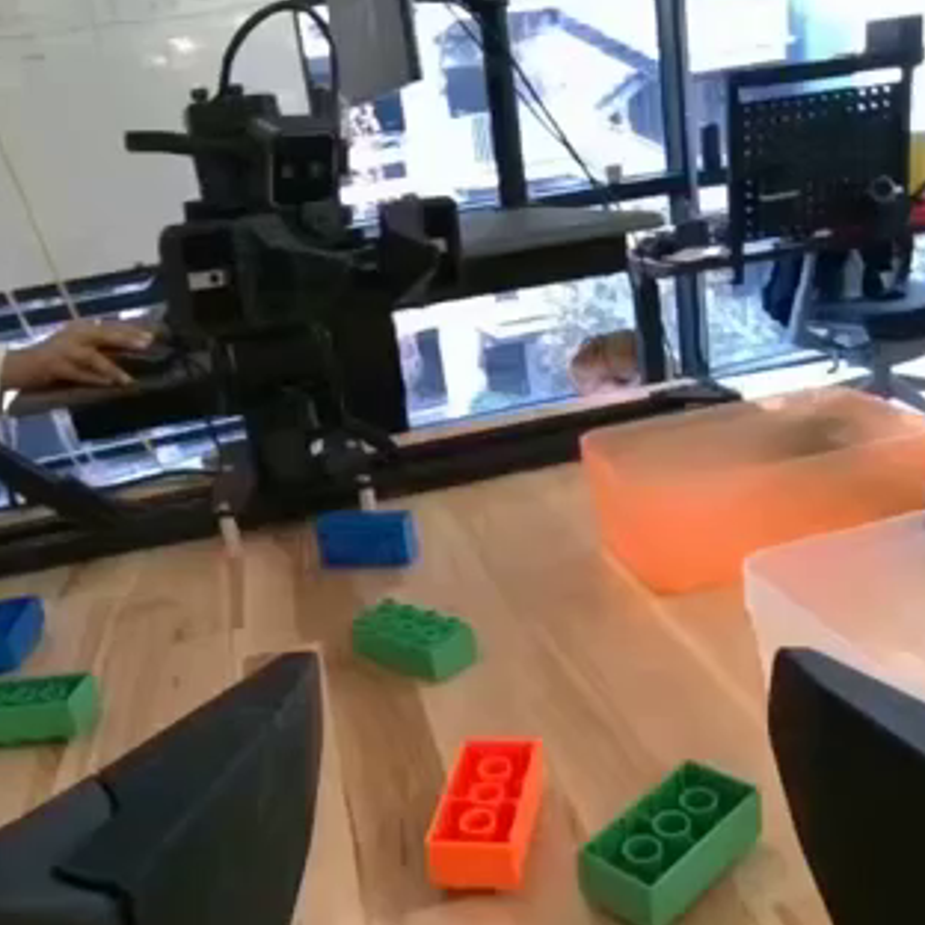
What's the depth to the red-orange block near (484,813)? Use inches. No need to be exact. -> 14
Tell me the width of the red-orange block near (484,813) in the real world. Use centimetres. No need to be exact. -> 4
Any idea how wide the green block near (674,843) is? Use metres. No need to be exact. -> 0.04
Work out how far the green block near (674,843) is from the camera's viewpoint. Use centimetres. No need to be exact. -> 32
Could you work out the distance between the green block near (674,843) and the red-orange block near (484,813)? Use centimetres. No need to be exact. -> 7
